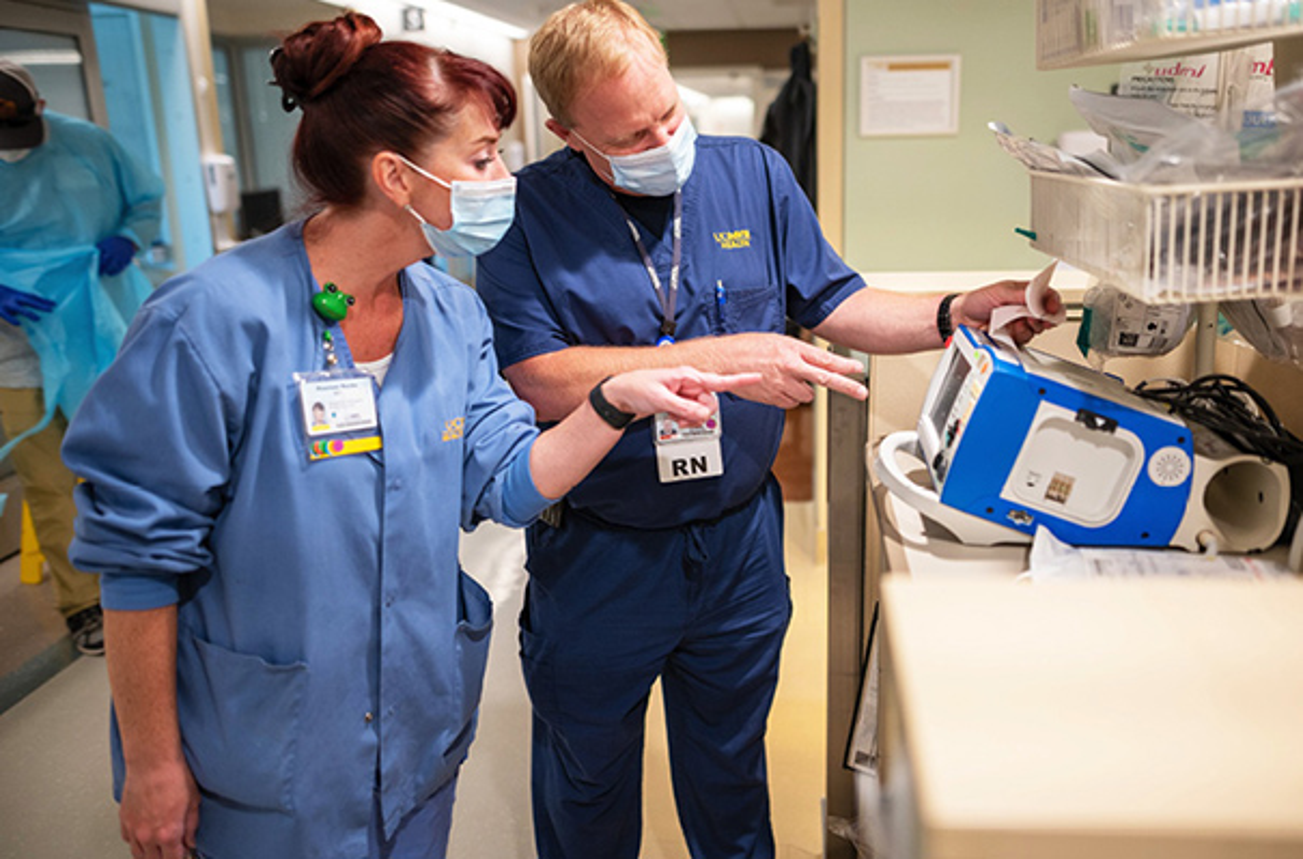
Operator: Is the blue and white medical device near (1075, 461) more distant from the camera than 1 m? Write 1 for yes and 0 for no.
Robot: 1
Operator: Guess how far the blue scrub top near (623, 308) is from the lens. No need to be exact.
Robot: Approximately 2.0 m
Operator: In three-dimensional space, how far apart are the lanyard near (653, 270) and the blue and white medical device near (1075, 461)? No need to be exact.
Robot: Approximately 0.7 m
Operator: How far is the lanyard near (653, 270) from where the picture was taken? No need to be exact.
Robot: Approximately 2.0 m
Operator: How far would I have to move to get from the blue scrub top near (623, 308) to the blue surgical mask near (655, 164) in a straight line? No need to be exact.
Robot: Approximately 0.2 m
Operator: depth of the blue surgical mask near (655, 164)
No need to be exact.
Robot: Approximately 2.0 m
